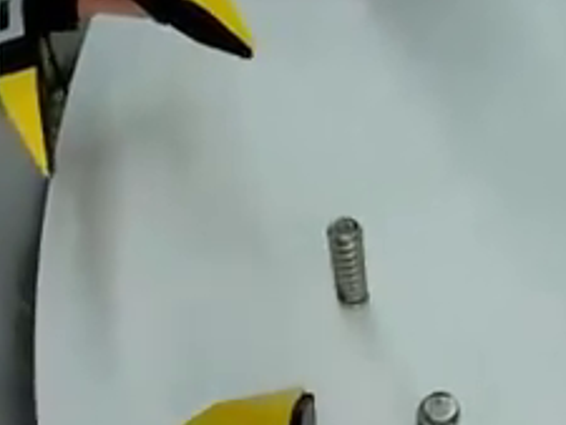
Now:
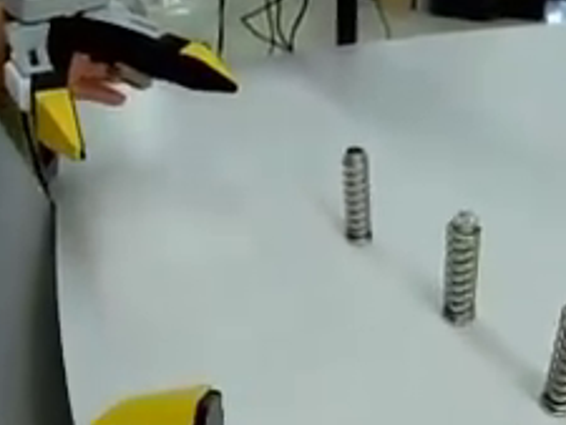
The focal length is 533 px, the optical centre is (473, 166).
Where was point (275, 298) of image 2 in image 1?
[243, 367]
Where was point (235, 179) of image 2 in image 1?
[242, 157]
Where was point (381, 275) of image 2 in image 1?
[363, 357]
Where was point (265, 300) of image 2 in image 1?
[232, 367]
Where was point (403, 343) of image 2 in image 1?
out of view
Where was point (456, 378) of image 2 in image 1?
out of view
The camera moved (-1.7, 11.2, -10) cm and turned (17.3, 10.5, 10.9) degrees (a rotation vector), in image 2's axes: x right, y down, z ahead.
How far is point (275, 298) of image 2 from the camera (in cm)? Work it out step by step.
Same point in image 1: (243, 367)
Lens distortion: too large to triangulate
Depth by eye ≈ 26.6 cm
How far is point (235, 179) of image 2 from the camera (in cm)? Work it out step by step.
Same point in image 1: (242, 157)
Lens distortion: too large to triangulate
Depth by eye ≈ 38.2 cm
